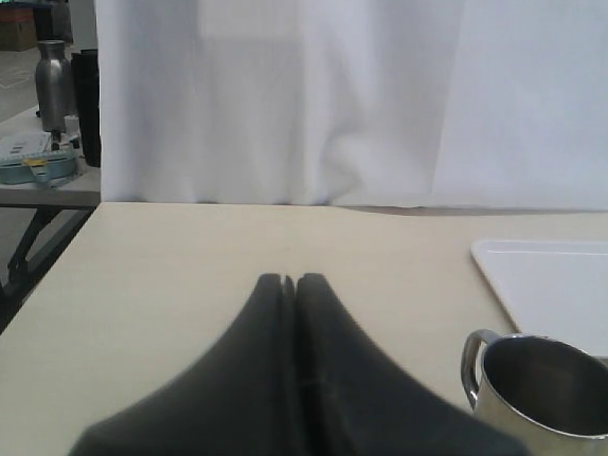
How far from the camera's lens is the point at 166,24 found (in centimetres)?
61.0

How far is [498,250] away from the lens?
0.631m

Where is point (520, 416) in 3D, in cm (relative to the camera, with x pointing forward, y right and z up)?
(28.6, 11.4, -9.9)

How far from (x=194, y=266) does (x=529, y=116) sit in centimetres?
45.5

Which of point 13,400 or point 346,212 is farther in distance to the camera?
point 346,212

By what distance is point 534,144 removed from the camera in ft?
2.242

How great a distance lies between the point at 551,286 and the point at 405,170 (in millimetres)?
226

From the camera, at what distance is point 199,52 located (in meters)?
0.625

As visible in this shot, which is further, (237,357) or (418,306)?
(418,306)

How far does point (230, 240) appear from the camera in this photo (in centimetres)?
63.7

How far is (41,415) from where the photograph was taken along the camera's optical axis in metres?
0.397

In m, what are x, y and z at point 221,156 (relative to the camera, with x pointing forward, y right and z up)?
(0.691, -0.110, 0.096)

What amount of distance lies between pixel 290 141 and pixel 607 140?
0.413 metres

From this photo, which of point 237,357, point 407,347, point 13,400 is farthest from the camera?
point 407,347

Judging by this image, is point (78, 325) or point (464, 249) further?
point (464, 249)

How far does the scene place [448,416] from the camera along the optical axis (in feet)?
0.215

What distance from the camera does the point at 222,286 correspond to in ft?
1.806

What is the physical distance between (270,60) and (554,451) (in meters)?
0.500

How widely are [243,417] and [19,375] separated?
1.455ft

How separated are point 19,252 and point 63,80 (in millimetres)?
344

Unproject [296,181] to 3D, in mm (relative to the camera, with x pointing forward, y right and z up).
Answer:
(704, -11, 63)

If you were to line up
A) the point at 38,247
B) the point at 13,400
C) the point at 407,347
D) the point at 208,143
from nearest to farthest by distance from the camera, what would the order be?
the point at 13,400 → the point at 407,347 → the point at 208,143 → the point at 38,247

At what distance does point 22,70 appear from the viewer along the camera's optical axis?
4.771m
